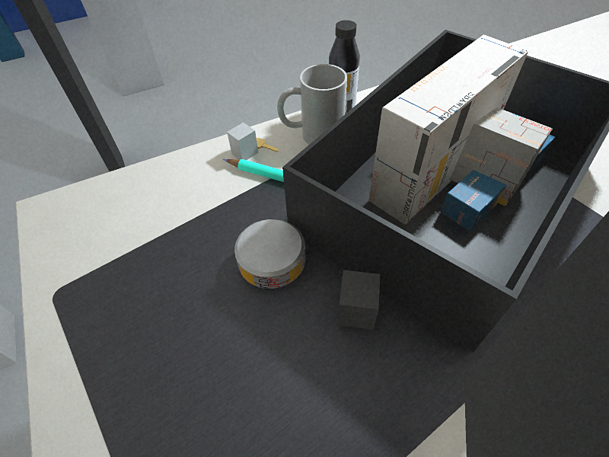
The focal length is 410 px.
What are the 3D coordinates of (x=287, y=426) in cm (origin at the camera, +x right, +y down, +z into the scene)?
(-1.7, 19.2, 39.5)

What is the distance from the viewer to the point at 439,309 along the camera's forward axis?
1.391ft

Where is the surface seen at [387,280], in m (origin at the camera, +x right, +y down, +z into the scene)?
(0.093, 0.058, 0.454)

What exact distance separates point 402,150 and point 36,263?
1.567 feet

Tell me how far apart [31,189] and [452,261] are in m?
2.00

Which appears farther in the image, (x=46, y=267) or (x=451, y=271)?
(x=46, y=267)

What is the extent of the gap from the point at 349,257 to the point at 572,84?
1.294 ft

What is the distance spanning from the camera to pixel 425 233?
0.53 m

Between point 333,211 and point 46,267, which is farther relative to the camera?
point 46,267

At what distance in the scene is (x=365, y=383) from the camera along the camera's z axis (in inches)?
16.44

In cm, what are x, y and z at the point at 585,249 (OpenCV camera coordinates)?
(12.9, 1.0, 18.7)

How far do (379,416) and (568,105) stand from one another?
497 millimetres

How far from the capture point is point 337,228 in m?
0.45

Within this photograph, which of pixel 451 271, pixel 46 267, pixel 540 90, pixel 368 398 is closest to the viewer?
pixel 451 271

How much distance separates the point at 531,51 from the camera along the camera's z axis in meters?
0.80

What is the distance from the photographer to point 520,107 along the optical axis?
61.6cm

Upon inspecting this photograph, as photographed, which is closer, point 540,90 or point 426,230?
point 426,230

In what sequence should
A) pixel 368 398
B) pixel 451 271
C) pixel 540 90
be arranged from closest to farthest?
1. pixel 451 271
2. pixel 368 398
3. pixel 540 90

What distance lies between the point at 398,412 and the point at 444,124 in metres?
0.30

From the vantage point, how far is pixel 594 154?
1.454 feet

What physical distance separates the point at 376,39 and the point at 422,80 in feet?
7.63

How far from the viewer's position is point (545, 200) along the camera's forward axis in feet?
1.83

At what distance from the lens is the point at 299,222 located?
1.643 ft
